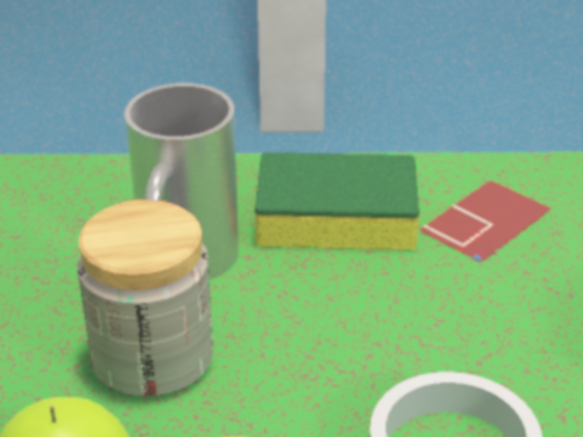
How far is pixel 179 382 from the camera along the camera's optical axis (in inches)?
26.28

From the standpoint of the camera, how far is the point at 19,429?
22.23 inches

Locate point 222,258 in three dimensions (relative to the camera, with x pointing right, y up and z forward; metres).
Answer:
(-0.046, -0.027, 0.759)

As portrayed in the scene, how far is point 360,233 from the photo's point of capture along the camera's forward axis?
778mm

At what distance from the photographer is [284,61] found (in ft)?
6.756

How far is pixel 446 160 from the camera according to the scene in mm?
877

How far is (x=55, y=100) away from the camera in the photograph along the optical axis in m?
2.252

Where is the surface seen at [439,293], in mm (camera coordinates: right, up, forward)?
(97, -49, 750)

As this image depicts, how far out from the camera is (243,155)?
0.885m

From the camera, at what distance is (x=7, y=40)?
8.072 feet

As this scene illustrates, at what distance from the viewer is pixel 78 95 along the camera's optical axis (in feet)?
7.439

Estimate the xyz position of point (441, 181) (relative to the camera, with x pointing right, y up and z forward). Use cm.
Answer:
(11.1, 2.8, 85.5)
